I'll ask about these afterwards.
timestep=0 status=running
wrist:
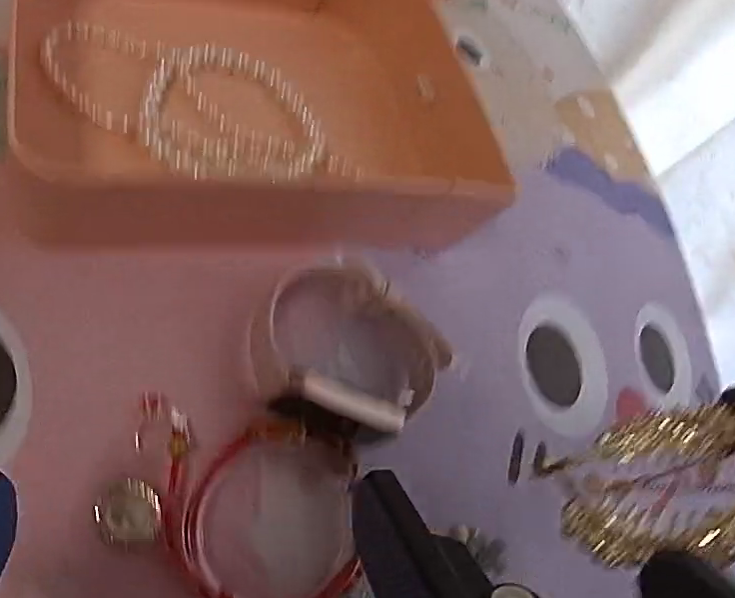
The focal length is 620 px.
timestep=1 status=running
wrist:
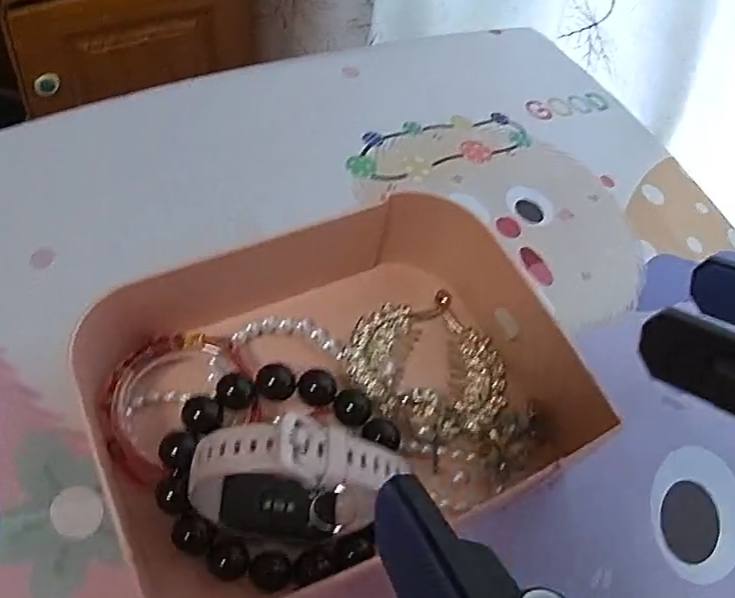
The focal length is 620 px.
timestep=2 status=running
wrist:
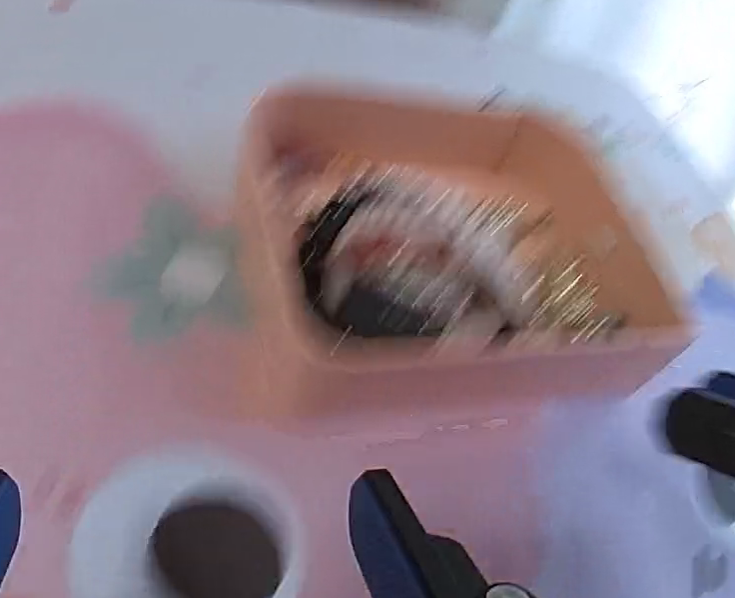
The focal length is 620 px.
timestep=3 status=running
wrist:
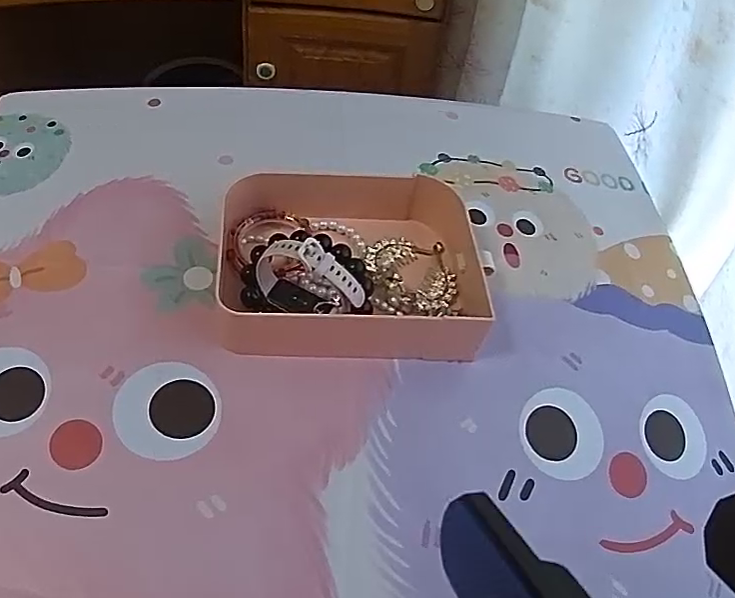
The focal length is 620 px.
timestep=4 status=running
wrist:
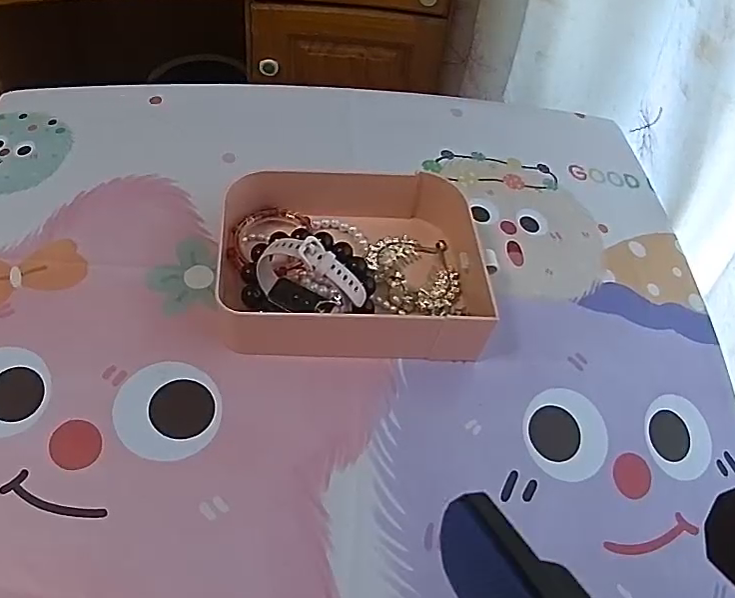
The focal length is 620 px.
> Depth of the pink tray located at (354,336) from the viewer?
The pink tray located at (354,336) appears at a camera distance of 0.396 m.
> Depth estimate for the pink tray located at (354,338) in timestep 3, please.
The camera is separated from the pink tray located at (354,338) in timestep 3 by 0.402 m.
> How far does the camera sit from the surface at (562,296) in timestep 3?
The z-distance from the camera to the surface at (562,296) in timestep 3 is 0.489 m.
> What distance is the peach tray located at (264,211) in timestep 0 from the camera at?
The distance between the lens and the peach tray located at (264,211) in timestep 0 is 0.192 m.
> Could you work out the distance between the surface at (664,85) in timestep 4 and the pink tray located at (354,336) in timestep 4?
The actual distance between the surface at (664,85) in timestep 4 and the pink tray located at (354,336) in timestep 4 is close to 0.423 m.
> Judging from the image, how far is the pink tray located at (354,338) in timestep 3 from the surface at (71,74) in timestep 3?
The segment joining the pink tray located at (354,338) in timestep 3 and the surface at (71,74) in timestep 3 has a length of 1.231 m.
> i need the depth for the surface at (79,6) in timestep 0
The surface at (79,6) in timestep 0 appears at a camera distance of 0.215 m.
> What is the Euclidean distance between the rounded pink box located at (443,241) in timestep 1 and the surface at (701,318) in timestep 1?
The rounded pink box located at (443,241) in timestep 1 and the surface at (701,318) in timestep 1 are 0.155 m apart.
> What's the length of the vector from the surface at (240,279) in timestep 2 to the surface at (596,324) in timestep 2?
Between the surface at (240,279) in timestep 2 and the surface at (596,324) in timestep 2, the distance is 0.171 m.
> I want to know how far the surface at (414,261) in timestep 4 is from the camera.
Seen from the camera, the surface at (414,261) in timestep 4 lies at a depth of 0.472 m.
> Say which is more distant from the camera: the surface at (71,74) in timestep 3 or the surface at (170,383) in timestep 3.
Of the surface at (71,74) in timestep 3 and the surface at (170,383) in timestep 3, the one sitting further away is the surface at (71,74) in timestep 3.
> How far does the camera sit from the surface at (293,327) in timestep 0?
Judging by eye, the surface at (293,327) in timestep 0 is 0.215 m from the camera.
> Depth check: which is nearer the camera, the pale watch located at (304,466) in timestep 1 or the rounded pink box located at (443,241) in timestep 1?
Of the pale watch located at (304,466) in timestep 1 and the rounded pink box located at (443,241) in timestep 1, the shallower in depth is the pale watch.
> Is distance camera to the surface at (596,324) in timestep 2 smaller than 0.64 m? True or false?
true
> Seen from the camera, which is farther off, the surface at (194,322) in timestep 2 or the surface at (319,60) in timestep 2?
From the camera's viewpoint, the farther of the surface at (194,322) in timestep 2 and the surface at (319,60) in timestep 2 is the surface at (319,60) in timestep 2.
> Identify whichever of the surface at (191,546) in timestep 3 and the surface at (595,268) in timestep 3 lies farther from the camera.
In terms of distance to the camera, between the surface at (191,546) in timestep 3 and the surface at (595,268) in timestep 3 the larger belongs to the surface at (595,268) in timestep 3.
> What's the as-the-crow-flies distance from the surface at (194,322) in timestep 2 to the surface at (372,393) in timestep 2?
Taking depth into account, the surface at (194,322) in timestep 2 and the surface at (372,393) in timestep 2 are 0.071 m apart.
